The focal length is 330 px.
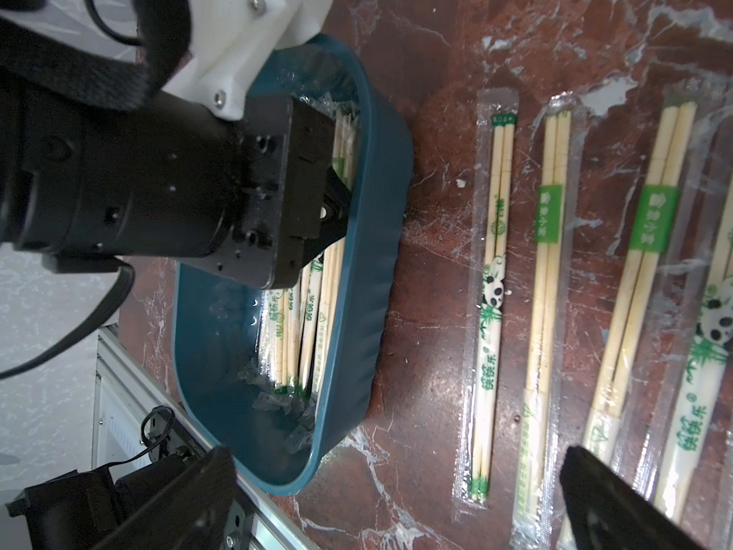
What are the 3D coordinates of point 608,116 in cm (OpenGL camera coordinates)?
(11.4, 7.0, -14.5)

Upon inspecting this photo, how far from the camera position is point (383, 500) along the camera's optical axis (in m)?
0.237

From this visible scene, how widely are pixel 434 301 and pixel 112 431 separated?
0.575 meters

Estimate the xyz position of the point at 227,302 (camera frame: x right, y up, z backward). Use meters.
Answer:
(-0.115, -0.021, -0.292)

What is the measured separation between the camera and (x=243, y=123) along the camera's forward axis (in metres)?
0.128

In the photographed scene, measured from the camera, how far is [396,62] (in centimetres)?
21.4

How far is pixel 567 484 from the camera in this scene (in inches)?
3.52

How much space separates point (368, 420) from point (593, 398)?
146 millimetres

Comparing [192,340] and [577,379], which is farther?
[192,340]

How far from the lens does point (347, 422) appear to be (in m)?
0.208

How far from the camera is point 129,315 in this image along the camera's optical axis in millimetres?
497

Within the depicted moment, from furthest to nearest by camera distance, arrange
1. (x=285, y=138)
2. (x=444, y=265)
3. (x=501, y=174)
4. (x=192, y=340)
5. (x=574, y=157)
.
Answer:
1. (x=192, y=340)
2. (x=444, y=265)
3. (x=501, y=174)
4. (x=574, y=157)
5. (x=285, y=138)

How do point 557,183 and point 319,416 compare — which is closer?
point 557,183

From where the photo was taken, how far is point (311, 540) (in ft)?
0.936

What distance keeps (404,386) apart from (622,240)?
0.148 meters

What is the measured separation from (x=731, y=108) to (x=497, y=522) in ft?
0.715

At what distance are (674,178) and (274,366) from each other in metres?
0.274

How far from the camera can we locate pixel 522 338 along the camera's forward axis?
0.174m

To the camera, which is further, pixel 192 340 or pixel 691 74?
pixel 192 340

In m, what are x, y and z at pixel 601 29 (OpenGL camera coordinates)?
(0.111, 0.108, -0.145)

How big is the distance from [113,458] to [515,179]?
2.188 ft

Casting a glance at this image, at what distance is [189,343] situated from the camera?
0.275 meters

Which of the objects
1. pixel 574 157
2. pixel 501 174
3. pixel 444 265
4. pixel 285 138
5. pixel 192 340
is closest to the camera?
pixel 285 138
